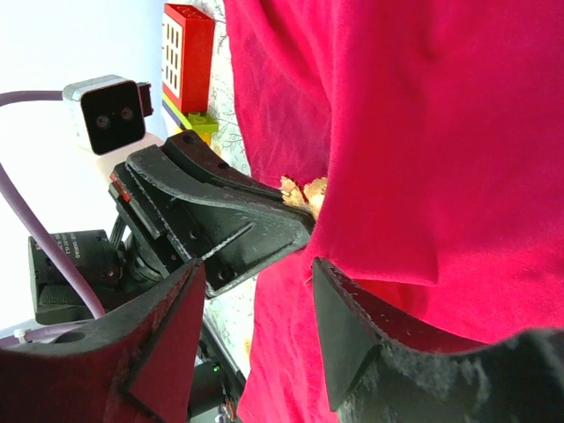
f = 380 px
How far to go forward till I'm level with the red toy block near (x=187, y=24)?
11.7 inches
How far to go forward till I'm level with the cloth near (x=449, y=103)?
3.0 inches
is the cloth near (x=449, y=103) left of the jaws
no
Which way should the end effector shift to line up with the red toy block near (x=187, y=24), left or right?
left
